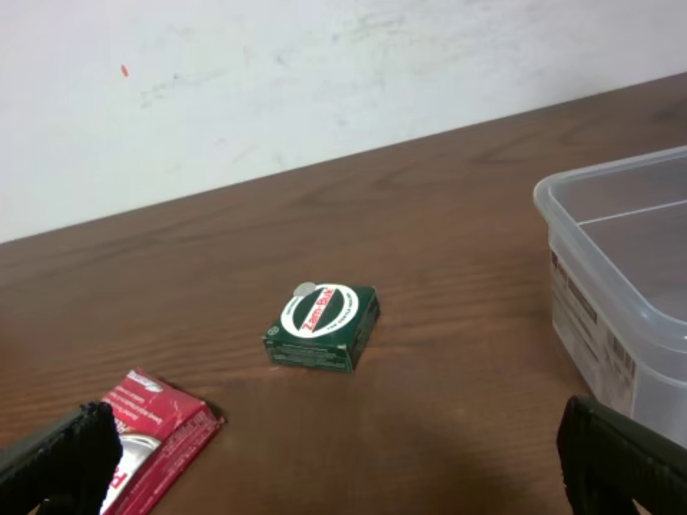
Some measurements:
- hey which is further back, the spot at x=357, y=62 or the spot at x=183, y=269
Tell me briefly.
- That's the spot at x=357, y=62.
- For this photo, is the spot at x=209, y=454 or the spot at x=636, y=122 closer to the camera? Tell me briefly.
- It's the spot at x=209, y=454.
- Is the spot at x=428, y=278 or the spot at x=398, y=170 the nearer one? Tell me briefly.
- I'd say the spot at x=428, y=278.
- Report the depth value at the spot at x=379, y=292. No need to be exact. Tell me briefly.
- 373 millimetres.
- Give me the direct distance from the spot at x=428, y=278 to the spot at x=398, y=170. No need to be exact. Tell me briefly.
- Looks like 201 millimetres.
